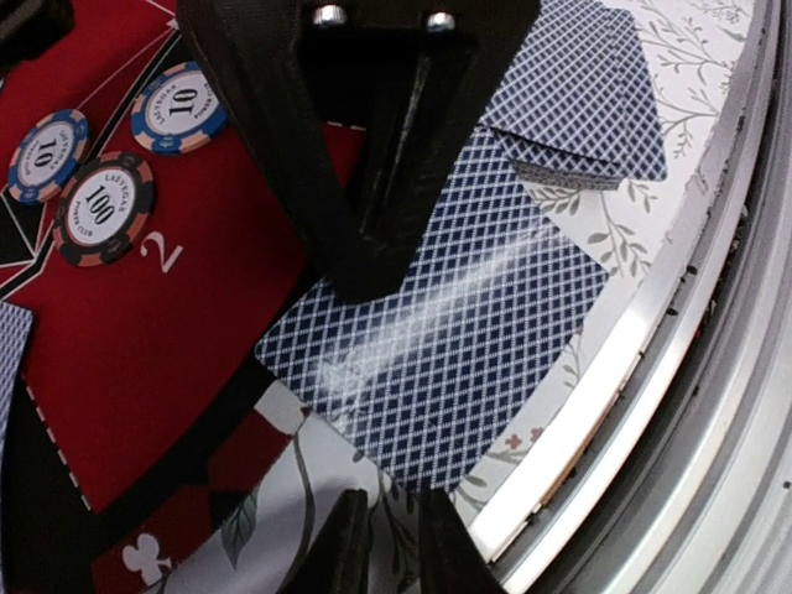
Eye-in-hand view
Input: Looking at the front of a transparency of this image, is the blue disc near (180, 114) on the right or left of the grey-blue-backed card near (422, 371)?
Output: Left
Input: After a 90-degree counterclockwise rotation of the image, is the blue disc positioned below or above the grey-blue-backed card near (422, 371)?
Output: Below
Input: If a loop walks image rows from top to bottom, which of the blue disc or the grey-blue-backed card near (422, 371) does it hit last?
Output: The grey-blue-backed card
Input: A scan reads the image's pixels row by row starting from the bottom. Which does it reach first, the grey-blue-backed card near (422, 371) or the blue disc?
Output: The grey-blue-backed card
